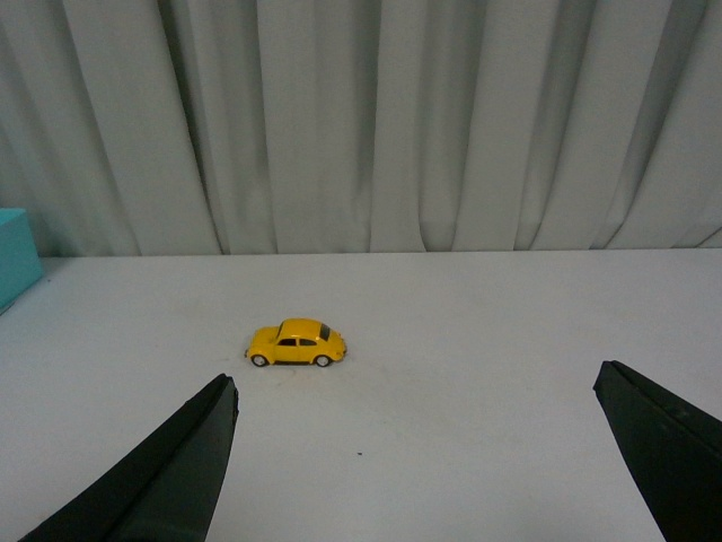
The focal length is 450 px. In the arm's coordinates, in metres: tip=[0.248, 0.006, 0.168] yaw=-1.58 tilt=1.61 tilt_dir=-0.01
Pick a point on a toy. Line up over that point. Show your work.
Toy: pixel (301, 339)
Spot straight below the gripper: below the picture
Gap right in the picture ≈ -0.073 m
Gap up in the picture ≈ 0.297 m
Picture right, in the arm's axes = (cos(yaw), sin(yaw)) = (cos(-1.58), sin(-1.58)) = (-0.009, -1.000)
Picture up, in the arm's axes = (-sin(yaw), cos(yaw)) = (1.000, -0.009)
Move = gap right × picture right + gap up × picture up = -0.073 × (-0.009, -1.000) + 0.297 × (1.000, -0.009) = (0.298, 0.070) m
New position = tip + move = (0.248, 0.006) + (0.298, 0.070) = (0.546, 0.076) m
Length of the move = √(0.298² + 0.070²) = 0.306 m
Already lined up (within 0.02 m)? 0.306 ≥ 0.02, so no
